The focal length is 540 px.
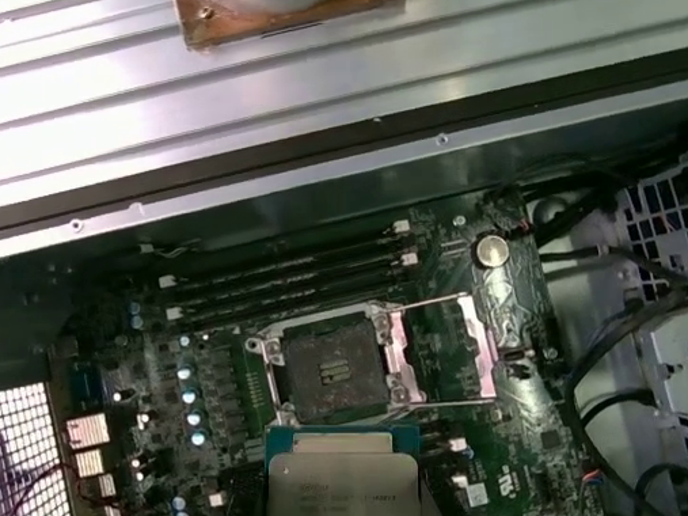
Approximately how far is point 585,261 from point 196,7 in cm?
31.3

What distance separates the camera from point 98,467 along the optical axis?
11.69 inches

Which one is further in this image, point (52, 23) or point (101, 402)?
point (52, 23)

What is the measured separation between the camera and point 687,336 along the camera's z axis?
266 mm

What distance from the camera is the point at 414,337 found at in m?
0.34

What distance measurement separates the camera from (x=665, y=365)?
0.26m

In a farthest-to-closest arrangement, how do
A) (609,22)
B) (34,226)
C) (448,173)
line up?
(609,22) → (448,173) → (34,226)

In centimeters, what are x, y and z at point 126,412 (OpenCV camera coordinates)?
(-13.7, 9.7, 32.6)

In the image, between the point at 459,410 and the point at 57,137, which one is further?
the point at 57,137

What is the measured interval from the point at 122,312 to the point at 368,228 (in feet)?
0.54

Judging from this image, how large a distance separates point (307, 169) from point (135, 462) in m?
0.22

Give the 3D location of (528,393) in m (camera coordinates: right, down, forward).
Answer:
(0.115, 0.085, 0.341)

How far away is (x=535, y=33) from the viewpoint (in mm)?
386

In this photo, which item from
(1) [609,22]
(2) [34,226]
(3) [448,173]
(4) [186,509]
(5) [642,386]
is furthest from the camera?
(1) [609,22]

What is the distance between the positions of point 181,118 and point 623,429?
1.182 ft

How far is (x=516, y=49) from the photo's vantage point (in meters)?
0.38

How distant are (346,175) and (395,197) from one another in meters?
0.13

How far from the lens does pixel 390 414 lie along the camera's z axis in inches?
13.04

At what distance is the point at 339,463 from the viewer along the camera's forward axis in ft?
0.49

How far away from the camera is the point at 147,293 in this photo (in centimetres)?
33.6

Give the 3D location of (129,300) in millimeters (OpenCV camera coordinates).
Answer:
(-137, 27, 335)

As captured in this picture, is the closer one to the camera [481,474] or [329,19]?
[481,474]

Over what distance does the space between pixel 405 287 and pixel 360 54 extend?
6.51 inches
